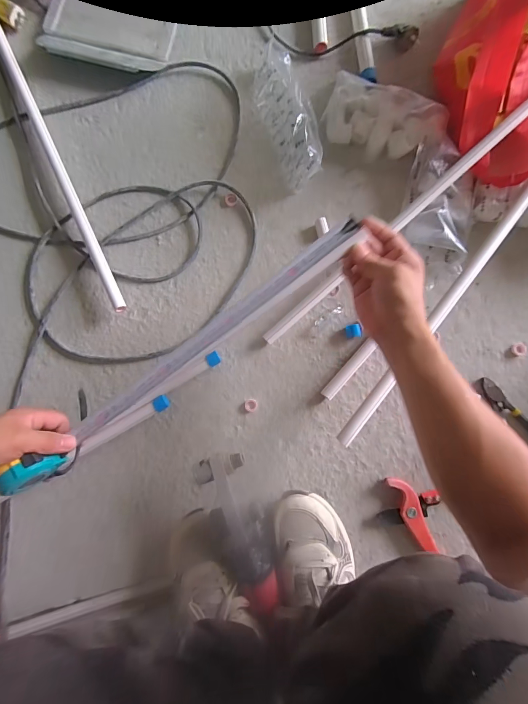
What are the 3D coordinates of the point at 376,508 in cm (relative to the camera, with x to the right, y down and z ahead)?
(18.7, 26.1, 54.9)

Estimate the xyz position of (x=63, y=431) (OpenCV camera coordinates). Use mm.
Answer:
(-257, 102, 424)

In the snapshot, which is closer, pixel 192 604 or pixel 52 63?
pixel 192 604

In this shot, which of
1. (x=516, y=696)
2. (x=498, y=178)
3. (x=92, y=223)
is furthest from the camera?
(x=92, y=223)

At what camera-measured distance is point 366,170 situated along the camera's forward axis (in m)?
0.590

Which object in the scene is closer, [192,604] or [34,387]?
[192,604]

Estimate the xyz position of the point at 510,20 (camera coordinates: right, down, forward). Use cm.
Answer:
(32.8, -44.3, 44.0)

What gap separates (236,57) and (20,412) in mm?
706

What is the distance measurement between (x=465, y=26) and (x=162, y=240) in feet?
2.132

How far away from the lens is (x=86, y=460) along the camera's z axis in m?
0.559

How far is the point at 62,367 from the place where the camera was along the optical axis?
0.576 m

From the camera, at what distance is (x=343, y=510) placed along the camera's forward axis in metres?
0.547

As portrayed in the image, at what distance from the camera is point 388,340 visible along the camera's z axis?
0.376 m

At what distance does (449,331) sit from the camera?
567 millimetres

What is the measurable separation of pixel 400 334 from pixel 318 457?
0.281 m

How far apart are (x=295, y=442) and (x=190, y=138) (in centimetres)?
57.8

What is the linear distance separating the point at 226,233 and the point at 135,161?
216 millimetres

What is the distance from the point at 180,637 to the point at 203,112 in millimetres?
773

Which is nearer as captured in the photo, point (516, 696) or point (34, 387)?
point (516, 696)

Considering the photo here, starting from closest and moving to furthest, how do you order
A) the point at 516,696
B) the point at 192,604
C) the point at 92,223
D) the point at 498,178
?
the point at 516,696 → the point at 192,604 → the point at 498,178 → the point at 92,223

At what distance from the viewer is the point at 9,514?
1.834 ft

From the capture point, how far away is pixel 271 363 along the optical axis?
1.874 ft

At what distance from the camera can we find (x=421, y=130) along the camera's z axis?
569 mm
